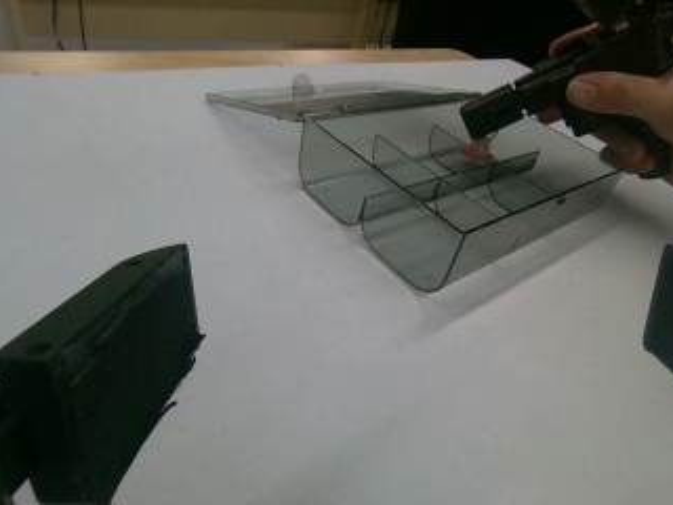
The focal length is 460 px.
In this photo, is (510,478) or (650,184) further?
(650,184)

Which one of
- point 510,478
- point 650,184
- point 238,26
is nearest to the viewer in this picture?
point 510,478

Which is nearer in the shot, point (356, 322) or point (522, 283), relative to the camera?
point (356, 322)

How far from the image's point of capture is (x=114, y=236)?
22.3 cm

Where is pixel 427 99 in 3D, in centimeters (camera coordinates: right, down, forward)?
(6.6, -10.9, 32.1)

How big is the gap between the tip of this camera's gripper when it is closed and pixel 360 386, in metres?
0.087

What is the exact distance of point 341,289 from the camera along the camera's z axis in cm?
22.1

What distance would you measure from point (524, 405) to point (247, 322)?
0.122m

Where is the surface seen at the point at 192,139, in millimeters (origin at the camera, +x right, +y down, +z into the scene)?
(-94, -74, 307)

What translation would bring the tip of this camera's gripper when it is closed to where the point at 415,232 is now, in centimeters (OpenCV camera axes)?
(2.0, -1.2, 10.8)

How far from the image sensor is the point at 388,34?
6.032 ft

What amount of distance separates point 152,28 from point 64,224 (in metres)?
1.437

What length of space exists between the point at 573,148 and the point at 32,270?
329 millimetres

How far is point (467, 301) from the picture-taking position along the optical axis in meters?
0.230

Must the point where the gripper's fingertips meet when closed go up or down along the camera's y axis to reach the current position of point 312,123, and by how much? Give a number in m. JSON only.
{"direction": "up", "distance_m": 0.073}

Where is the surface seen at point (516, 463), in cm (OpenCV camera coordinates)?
(6.7, 7.9, 16.5)

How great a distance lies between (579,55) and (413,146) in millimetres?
125

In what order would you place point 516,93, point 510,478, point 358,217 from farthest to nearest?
point 516,93, point 358,217, point 510,478

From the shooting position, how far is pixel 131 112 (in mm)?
320

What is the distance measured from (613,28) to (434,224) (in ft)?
0.654

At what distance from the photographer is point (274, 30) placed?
1638 mm

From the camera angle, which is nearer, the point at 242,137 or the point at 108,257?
the point at 108,257

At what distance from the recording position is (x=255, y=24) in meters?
1.588

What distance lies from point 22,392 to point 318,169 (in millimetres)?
219

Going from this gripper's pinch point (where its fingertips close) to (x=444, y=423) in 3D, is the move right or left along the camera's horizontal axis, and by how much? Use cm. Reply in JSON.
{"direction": "right", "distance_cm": 2.3}

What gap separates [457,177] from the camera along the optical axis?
28.3 cm

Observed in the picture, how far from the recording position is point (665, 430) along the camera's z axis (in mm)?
187
